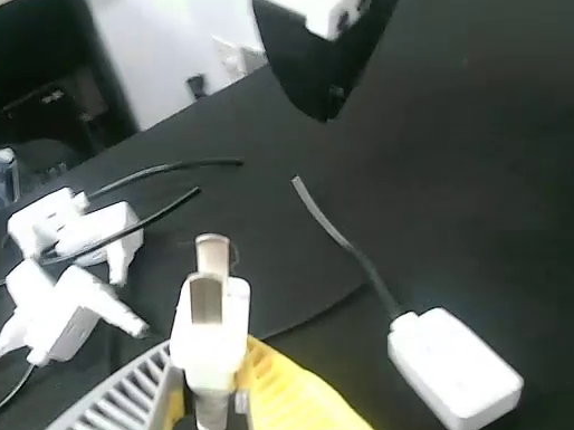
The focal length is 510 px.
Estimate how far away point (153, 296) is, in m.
0.314
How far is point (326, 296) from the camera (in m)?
0.280
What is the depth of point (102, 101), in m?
1.566
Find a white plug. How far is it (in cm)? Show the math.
Pixel: (470, 388)
Opposite edges: (407, 313), (497, 418)
Size in pixels = sqrt((497 - 407)^2 + (418 - 313)^2) = 138 px
Physical size: about 5.6 cm
Distance from the camera = focal length * physical size / size in pixels = 510 * 5.6 / 138 = 20.7 cm
